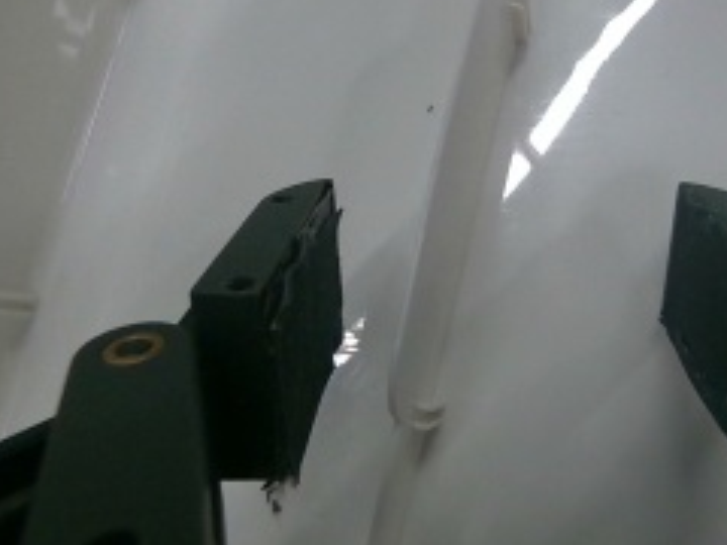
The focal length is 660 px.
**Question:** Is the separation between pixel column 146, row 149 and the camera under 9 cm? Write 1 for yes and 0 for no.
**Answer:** 0

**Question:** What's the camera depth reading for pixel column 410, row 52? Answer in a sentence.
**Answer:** From where the picture was taken, pixel column 410, row 52 is about 13.0 cm away.

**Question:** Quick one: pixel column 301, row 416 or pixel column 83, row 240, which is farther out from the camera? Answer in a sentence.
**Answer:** Of pixel column 83, row 240 and pixel column 301, row 416, the camera is farther from pixel column 83, row 240.

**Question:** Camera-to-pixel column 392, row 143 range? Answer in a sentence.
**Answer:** The z-distance from the camera to pixel column 392, row 143 is 12.9 cm.

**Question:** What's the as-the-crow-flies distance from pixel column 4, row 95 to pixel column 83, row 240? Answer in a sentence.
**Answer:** The real-world distance between pixel column 4, row 95 and pixel column 83, row 240 is approximately 3.1 cm.

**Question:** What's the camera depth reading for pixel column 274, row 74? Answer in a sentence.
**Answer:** In this image, the depth of pixel column 274, row 74 is roughly 13.7 cm.

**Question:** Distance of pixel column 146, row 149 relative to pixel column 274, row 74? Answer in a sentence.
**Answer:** From pixel column 274, row 74 to pixel column 146, row 149 it is 3.1 cm.

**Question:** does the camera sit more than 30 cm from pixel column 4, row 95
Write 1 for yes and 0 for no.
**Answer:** 0

